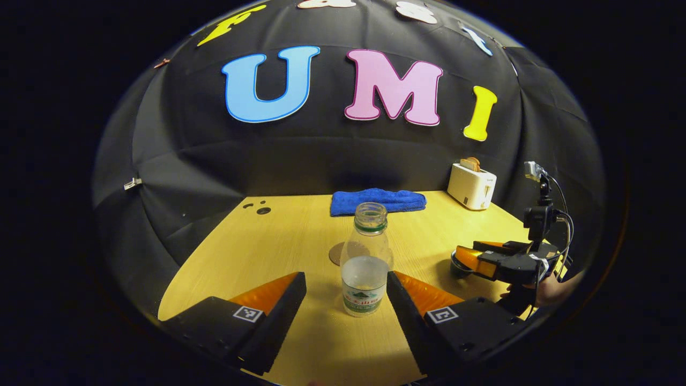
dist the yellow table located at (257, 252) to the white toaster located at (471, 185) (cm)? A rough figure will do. 78 centimeters
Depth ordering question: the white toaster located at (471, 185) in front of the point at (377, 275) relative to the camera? No
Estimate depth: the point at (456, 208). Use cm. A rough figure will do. 61 centimeters
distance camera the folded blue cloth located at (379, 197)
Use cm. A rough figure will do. 63 centimeters
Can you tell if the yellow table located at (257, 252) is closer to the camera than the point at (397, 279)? No
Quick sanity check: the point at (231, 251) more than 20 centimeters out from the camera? Yes
